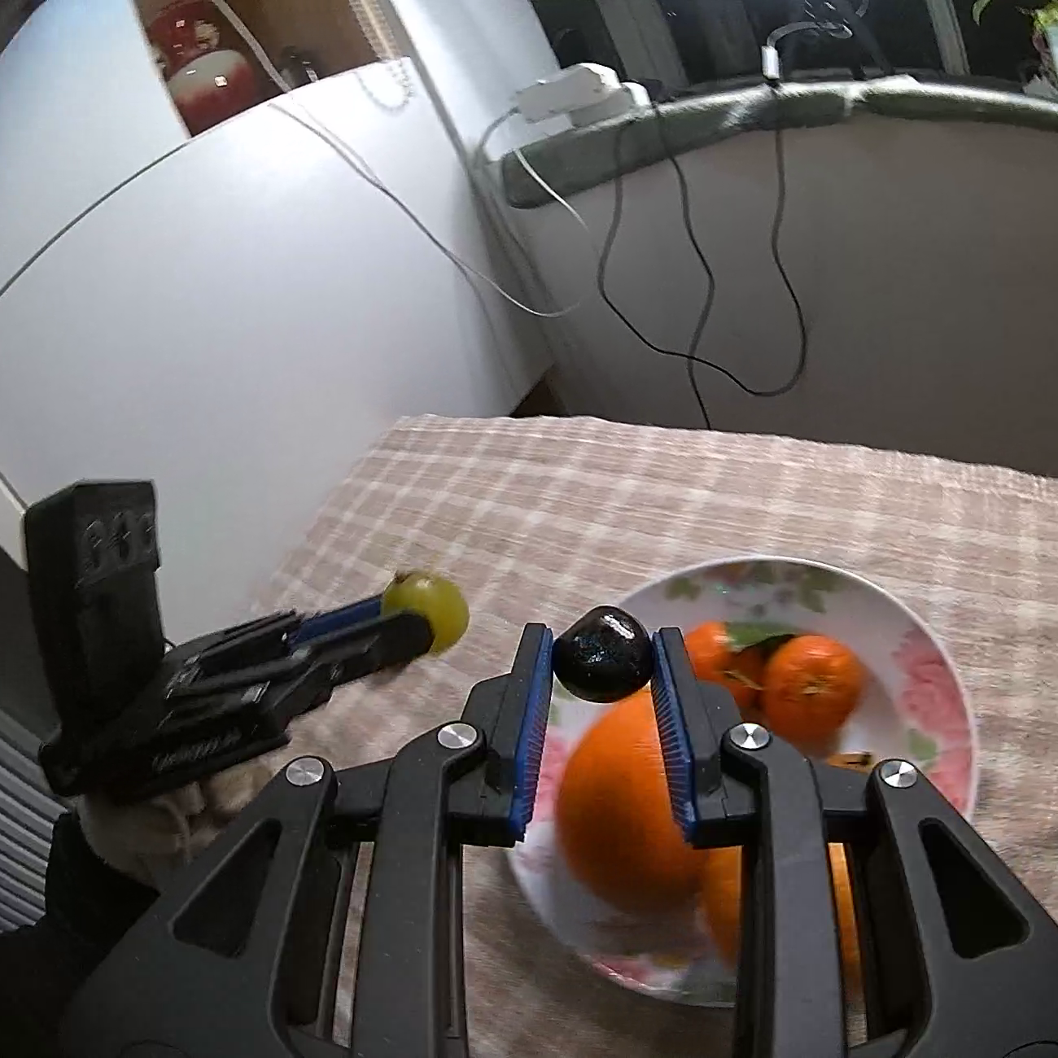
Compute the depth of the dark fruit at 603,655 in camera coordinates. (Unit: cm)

I'd say 11.8 cm.

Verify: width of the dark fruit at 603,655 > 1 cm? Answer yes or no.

yes

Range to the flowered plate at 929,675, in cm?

It's about 14.9 cm away.

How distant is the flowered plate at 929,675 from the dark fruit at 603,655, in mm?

Roughly 129 mm in a straight line.

